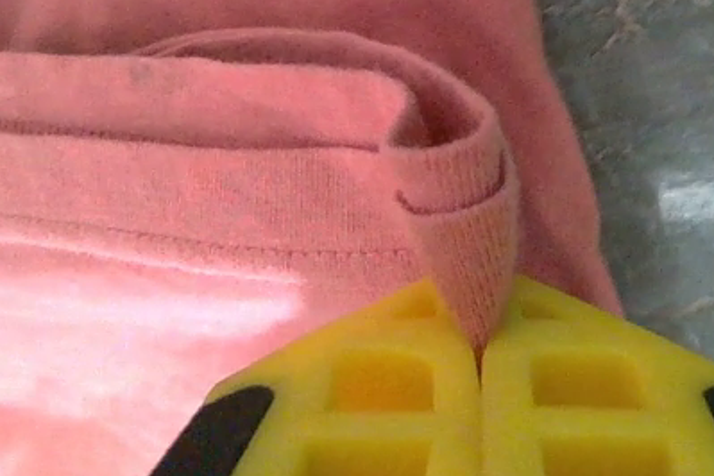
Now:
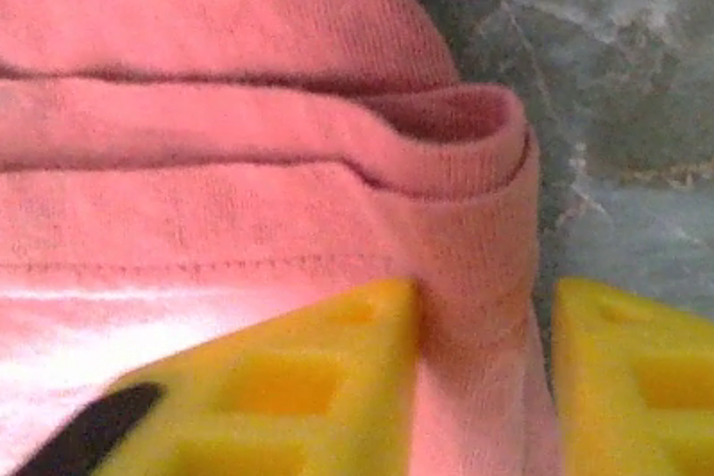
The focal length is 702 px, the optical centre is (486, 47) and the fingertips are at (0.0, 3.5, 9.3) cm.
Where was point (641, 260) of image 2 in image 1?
[675, 75]
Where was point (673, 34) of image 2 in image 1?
out of view
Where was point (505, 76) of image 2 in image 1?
out of view
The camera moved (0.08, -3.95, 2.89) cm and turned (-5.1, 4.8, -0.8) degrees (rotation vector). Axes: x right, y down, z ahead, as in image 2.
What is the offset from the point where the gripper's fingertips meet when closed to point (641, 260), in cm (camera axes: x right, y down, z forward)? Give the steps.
Match in image 1: (675, 75)
Lens distortion: small
Without the rotation = (675, 75) rotated by (5.1, -4.8, 0.8) degrees = (613, 15)
Disparity in y = 15 - 260 = -245 px
Pixels from centre = 15 - 47 = -32 px
Depth = (focal length * move down - pixels from centre * move ahead) / disparity = (702 * (-3.95) - (-32) * 2.89) / (-245) = (-2772.9 - (-92.48)) / (-245) = -2680.42 / (-245) = 10.9 cm
Right of the camera = (x - centre x) * depth / focal length = (641 - 486) * 10.9 / 702 = 2.4 cm
Down from the camera = (y - centre y) * depth / focal length = (260 - 47) * 10.9 / 702 = 3.3 cm
From the fingertips = (right, down, depth) - fingertips = (2.4, 3.3, 10.9) - (0.0, 3.5, 9.3) = (2.4, -0.2, 1.6) cm
Between the fingers? maybe
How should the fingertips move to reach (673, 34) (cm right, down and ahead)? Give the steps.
Match in image 1: out of view, so can't triangulate
Estimated depth: about 9.1 cm
Right of the camera = (x - centre x) * depth / focal length = (673 - 486) * 9.1 / 702 = 2.4 cm
Down from the camera = (y - centre y) * depth / focal length = (34 - 47) * 9.1 / 702 = -0.2 cm
From the fingertips = (right, down, depth) - fingertips = (2.4, -0.2, 9.1) - (0.0, 3.5, 9.3) = (2.4, -3.7, -0.2) cm
Between the fingers? no
